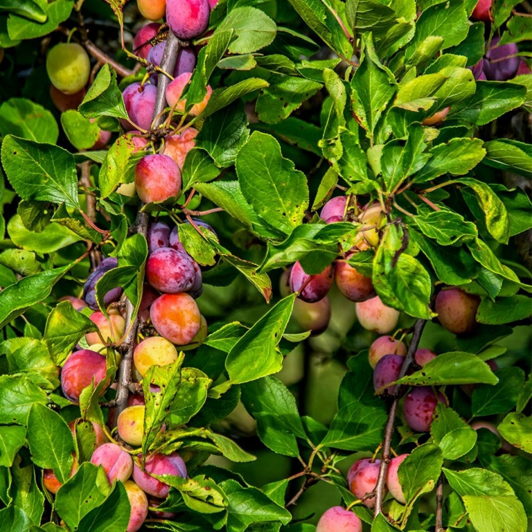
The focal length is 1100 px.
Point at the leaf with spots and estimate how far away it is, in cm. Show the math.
Pixel: (272, 182)
Opposite edges: (250, 138), (294, 226)
Size in the image = sqrt((294 - 250)**2 + (226 - 138)**2) = 98 px
True size ~ 5.9 cm
Distance from the camera = focal length * true size / size in the image = 1100 * 5.9 / 98 = 66.2 cm
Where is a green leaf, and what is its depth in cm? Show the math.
Pixel: (451, 370)
Opposite edges: (391, 383), (489, 368)
Size in the image = sqrt((489 - 391)**2 + (383 - 368)**2) = 99 px
True size ~ 6.4 cm
Distance from the camera = focal length * true size / size in the image = 1100 * 6.4 / 99 = 71.1 cm
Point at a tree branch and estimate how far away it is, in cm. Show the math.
Pixel: (142, 231)
Opposite edges: (117, 417), (170, 32)
Size in the image = sqrt((170 - 117)**2 + (417 - 32)**2) = 389 px
True size ~ 24.9 cm
Distance from the camera = focal length * true size / size in the image = 1100 * 24.9 / 389 = 70.4 cm
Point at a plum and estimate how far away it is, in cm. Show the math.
Pixel: (82, 373)
Opposite edges: (64, 394), (98, 353)
Size in the image = sqrt((98 - 64)**2 + (394 - 353)**2) = 53 px
True size ~ 3.3 cm
Distance from the camera = focal length * true size / size in the image = 1100 * 3.3 / 53 = 68.5 cm
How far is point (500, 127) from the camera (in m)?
0.953
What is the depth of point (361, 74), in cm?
62.9
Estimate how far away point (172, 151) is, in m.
0.708
